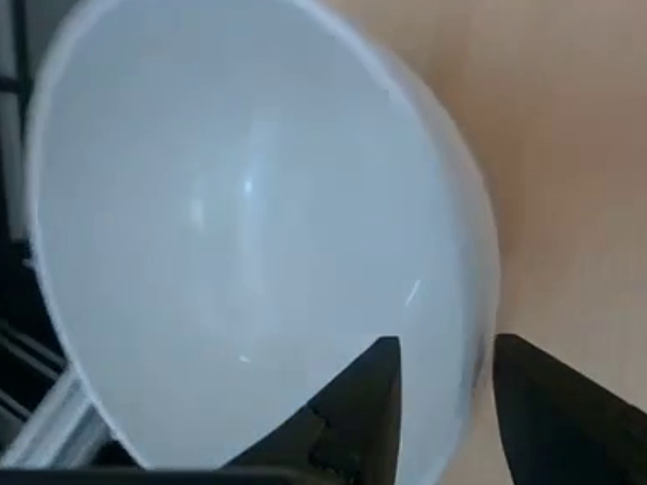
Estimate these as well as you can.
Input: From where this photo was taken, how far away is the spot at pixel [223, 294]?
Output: 20.2 centimeters
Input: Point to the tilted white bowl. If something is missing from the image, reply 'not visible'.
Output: [255, 228]
